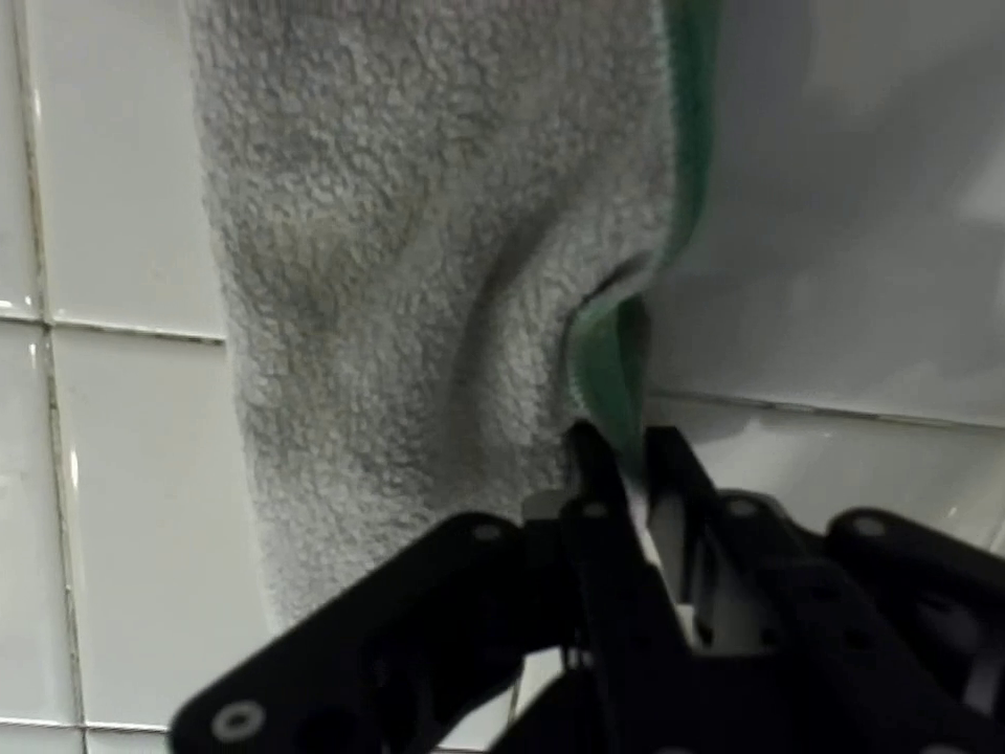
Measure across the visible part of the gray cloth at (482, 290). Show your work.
Actual size ~ 8.6 cm
Opposite edges: (229, 315), (652, 274)
Apparent size = sqrt((652 - 229)**2 + (315 - 274)**2) = 425 px
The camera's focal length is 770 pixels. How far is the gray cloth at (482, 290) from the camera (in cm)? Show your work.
Depth = focal length * actual size / apparent size = 770 * 8.6 / 425 = 15.6 cm
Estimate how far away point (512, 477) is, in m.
0.175
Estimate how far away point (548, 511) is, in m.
0.139
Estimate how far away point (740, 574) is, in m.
0.111
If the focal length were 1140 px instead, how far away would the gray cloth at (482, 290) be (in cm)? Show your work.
Depth = focal length * actual size / apparent size = 1140 * 8.6 / 425 = 23.1 cm
